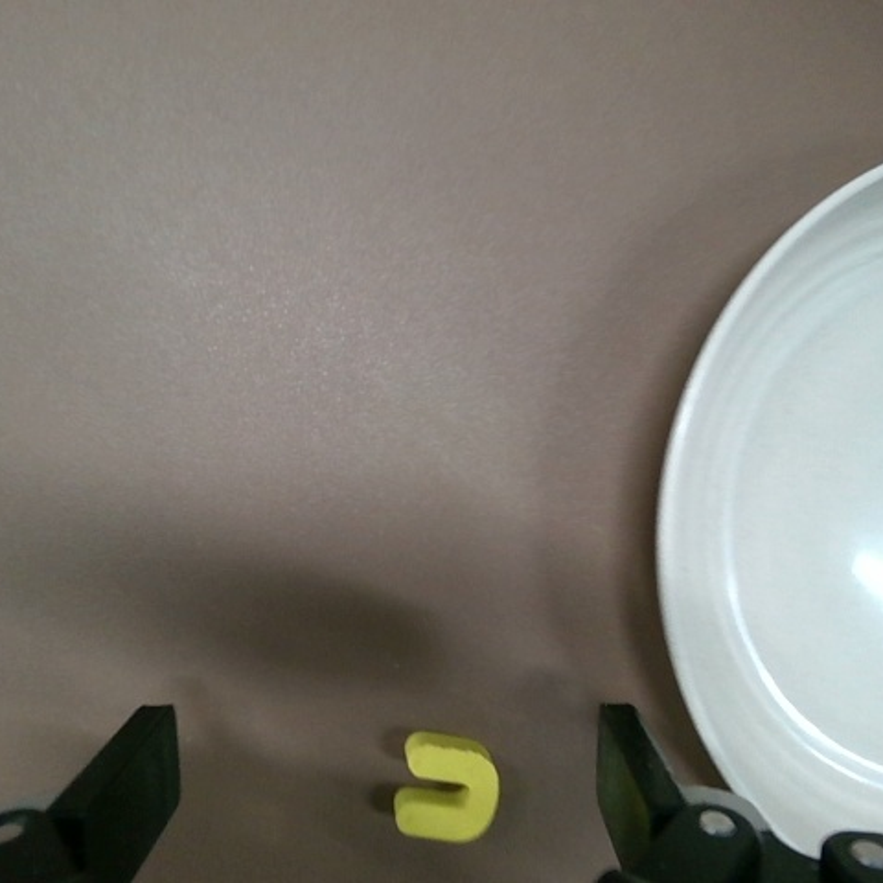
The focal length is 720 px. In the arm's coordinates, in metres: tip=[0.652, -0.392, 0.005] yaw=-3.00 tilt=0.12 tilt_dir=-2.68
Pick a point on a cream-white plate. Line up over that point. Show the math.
Cream-white plate: pixel (839, 516)
Spot straight below the gripper: (386, 691)
Gap right in the image ≈ 0.121 m
Gap up in the image ≈ 0.040 m
Image right, in the arm's axes = (cos(yaw), sin(yaw)) = (cos(-3.00), sin(-3.00)) = (-0.990, -0.141)
Image up, in the arm's axes = (-sin(yaw), cos(yaw)) = (0.141, -0.990)
Move = gap right × image right + gap up × image up = 0.121 × (-0.990, -0.141) + 0.040 × (0.141, -0.990) = (-0.114, -0.057) m
New position = tip + move = (0.652, -0.392) + (-0.114, -0.057) = (0.538, -0.449) m
Length of the move = √((-0.114)² + (-0.057)²) = 0.127 m
Lined up to begin with (within 0.02 m)? 0.127 ≥ 0.02, so no
